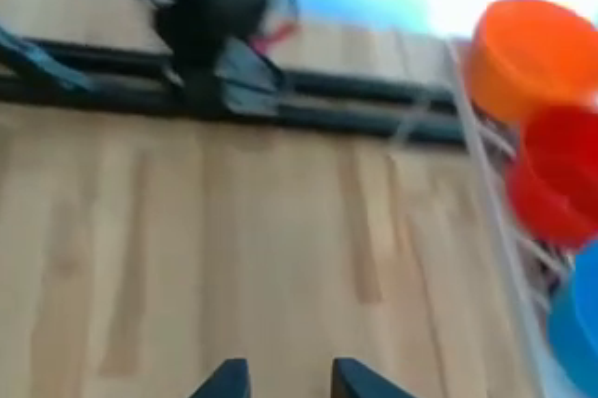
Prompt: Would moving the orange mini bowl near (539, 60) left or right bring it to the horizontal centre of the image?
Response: Left.

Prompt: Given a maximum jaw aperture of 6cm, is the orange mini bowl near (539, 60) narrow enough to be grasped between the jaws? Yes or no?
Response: No.

